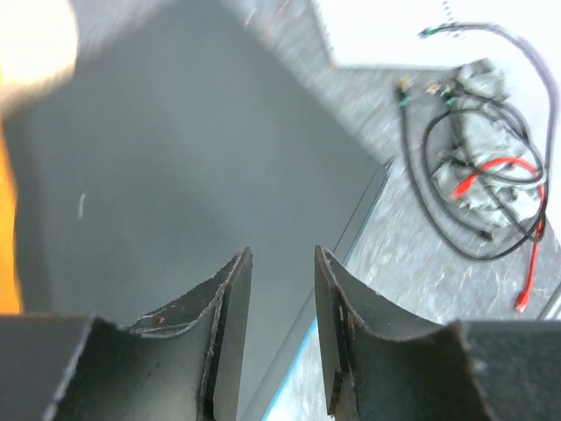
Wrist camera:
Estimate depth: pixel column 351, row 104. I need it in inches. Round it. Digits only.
19
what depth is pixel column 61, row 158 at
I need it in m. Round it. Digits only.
0.25
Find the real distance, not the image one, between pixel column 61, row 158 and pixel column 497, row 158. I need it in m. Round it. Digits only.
0.58
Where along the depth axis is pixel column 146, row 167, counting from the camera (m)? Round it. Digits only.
0.28
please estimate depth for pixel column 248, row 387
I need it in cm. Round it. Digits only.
28
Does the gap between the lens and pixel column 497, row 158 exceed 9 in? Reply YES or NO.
YES
